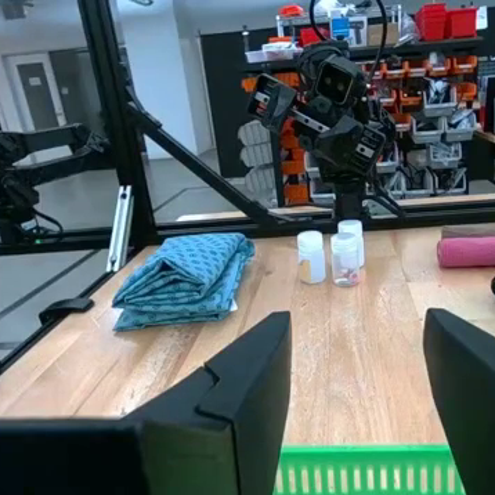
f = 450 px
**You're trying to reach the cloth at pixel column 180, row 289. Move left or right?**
Left!

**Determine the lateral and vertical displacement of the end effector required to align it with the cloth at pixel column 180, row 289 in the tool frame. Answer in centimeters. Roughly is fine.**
It's 16 cm left and 16 cm down.

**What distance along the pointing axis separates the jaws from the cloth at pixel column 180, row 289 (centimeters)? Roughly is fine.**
Estimated 36 cm.

